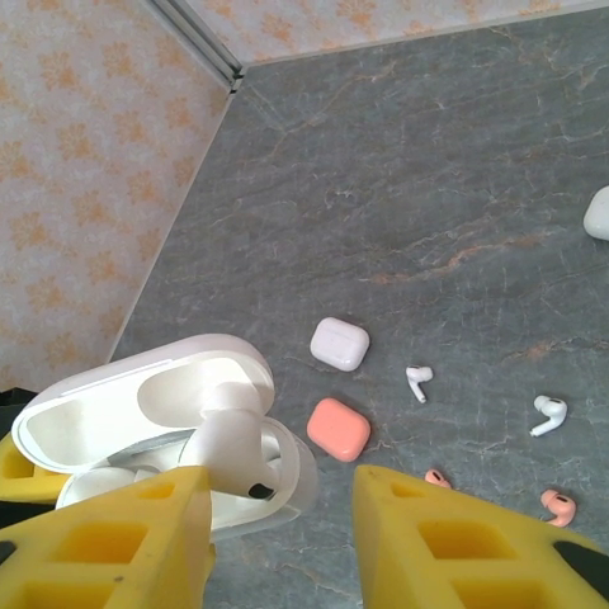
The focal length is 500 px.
Relative position in the image: is the charging case @ (133, 405) right or left of the proud earbud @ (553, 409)?
Answer:
left
With the charging case @ (133, 405) as the destination, does the proud earbud travel closer to the camera or farther from the camera?
Answer:
closer
